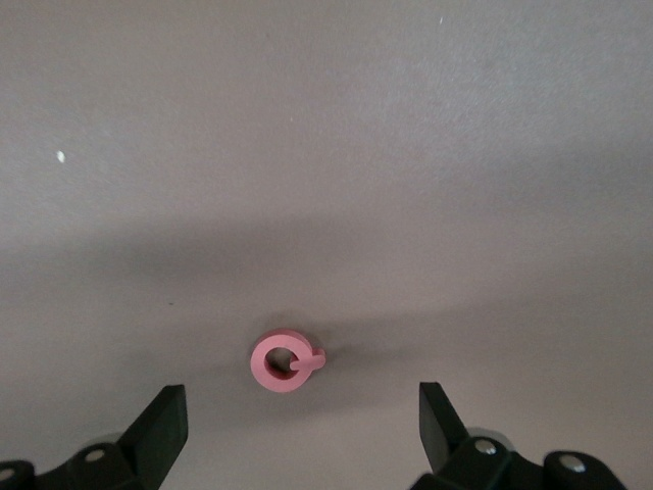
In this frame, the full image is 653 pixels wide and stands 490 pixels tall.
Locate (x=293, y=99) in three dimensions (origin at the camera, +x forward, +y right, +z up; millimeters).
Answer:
(189, -17, 70)

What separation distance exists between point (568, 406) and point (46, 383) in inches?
11.49

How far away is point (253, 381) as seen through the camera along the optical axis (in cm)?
21.6

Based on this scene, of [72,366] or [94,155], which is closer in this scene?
[94,155]

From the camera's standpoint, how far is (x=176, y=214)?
199 millimetres

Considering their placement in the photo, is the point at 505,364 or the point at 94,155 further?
the point at 505,364

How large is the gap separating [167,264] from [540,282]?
195mm

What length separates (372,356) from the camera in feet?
0.70

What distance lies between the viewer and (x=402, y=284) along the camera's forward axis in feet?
0.68

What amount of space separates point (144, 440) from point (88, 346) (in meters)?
0.12

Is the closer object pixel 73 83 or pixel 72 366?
pixel 73 83

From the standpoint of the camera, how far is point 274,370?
0.695 ft

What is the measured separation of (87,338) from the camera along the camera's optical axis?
0.21 m

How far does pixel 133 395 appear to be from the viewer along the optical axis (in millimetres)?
217

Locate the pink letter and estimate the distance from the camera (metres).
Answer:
(282,362), 0.213 metres

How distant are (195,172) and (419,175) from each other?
11.1 cm

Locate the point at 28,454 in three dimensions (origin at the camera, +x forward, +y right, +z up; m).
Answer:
(0.224, -0.172, -0.119)

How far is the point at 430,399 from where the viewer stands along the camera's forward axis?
131 mm
